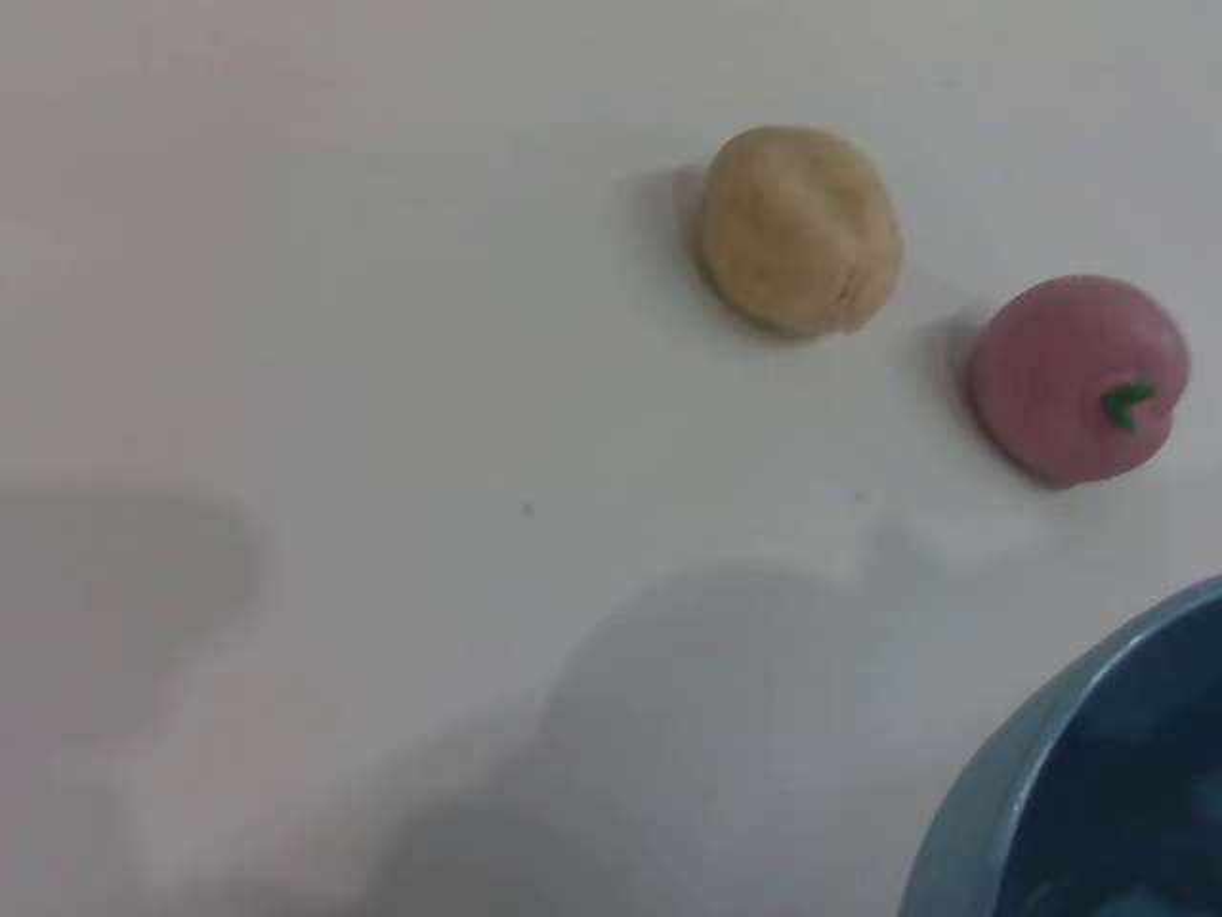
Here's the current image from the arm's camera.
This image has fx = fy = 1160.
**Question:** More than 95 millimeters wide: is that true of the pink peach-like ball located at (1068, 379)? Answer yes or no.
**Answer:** No.

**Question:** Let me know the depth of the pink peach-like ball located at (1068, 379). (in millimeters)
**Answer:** Roughly 362 millimeters.

